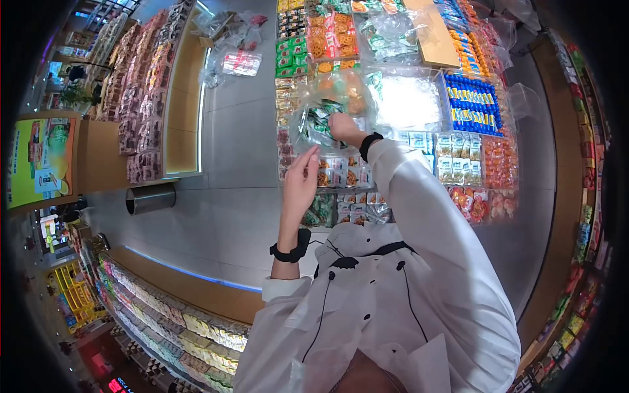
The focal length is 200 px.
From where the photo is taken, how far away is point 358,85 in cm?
64.5

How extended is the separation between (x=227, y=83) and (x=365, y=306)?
2.092m

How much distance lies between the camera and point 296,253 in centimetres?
42.7

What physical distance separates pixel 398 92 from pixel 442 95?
0.536 feet

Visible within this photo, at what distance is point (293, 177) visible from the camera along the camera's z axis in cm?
38.9

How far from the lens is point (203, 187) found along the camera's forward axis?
1.896m

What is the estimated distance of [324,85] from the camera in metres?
0.696

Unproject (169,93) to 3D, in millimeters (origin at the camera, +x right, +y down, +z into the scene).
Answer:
(-1240, -892, 1238)

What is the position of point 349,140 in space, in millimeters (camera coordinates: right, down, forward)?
(85, -128, 439)

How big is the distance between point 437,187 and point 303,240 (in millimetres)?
306

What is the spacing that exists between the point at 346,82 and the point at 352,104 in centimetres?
9.4

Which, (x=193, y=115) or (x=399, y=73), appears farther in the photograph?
(x=193, y=115)

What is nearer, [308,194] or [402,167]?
[402,167]

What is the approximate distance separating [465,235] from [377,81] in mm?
556

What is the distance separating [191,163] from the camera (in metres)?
1.659

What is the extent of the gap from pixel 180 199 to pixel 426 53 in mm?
2533

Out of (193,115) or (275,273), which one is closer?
(275,273)

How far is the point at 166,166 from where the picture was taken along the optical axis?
133.2cm

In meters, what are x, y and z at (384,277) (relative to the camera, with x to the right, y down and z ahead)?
(0.141, 0.158, 0.347)

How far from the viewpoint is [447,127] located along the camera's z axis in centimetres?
53.3

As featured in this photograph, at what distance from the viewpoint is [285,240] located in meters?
0.405

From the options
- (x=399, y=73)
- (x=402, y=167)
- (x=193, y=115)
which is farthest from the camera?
(x=193, y=115)

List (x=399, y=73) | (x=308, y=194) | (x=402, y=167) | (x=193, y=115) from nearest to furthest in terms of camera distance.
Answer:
(x=402, y=167) < (x=308, y=194) < (x=399, y=73) < (x=193, y=115)
